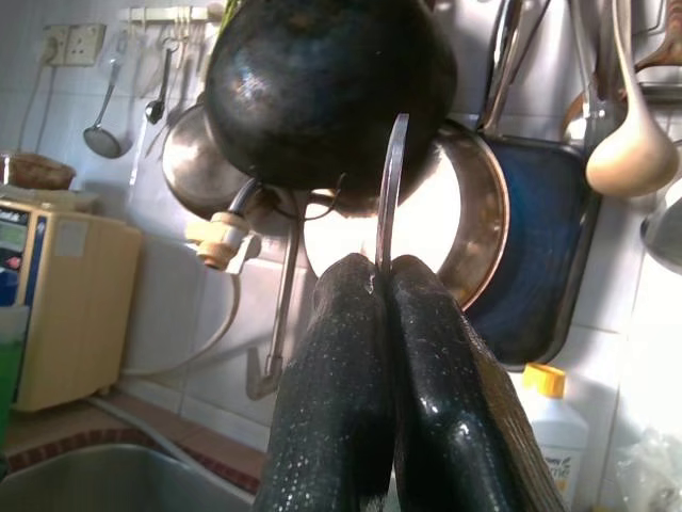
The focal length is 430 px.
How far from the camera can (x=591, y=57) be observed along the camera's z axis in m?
0.490

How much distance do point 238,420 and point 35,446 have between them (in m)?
0.247

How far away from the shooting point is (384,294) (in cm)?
8.3

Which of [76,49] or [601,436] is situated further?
[76,49]

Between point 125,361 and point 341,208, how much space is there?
0.472m

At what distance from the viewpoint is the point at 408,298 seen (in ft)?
0.247

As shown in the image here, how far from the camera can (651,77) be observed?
1.569ft

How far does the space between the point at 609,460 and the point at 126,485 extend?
0.594 m

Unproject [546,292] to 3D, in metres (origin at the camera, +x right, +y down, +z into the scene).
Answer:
(0.216, 0.046, 0.452)

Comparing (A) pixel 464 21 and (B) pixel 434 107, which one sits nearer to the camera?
(B) pixel 434 107

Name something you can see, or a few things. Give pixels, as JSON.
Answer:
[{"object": "thin metal utensil handle", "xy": [392, 182]}]

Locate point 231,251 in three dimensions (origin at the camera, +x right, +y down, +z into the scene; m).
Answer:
(-0.108, 0.002, 0.425)

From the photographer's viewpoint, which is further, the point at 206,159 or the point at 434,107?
the point at 206,159

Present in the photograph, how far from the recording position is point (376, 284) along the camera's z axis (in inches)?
3.24

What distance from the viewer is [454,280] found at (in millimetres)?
454

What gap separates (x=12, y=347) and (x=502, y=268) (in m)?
0.558

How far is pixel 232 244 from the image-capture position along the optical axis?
1.385 ft

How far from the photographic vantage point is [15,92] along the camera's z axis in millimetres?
886
